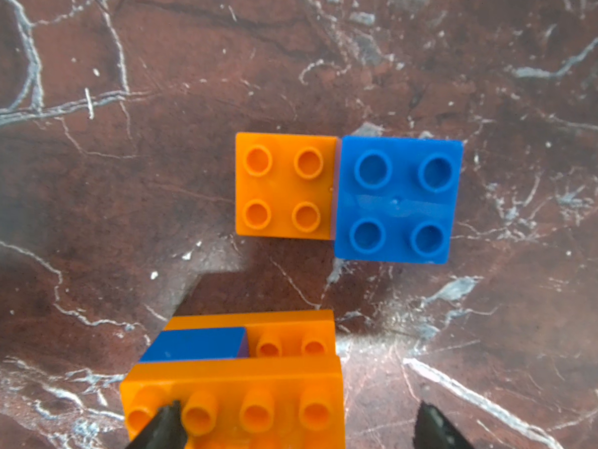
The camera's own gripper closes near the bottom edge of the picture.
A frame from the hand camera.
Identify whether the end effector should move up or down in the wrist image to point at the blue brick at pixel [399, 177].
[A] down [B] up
B
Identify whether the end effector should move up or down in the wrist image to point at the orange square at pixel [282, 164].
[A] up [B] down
A
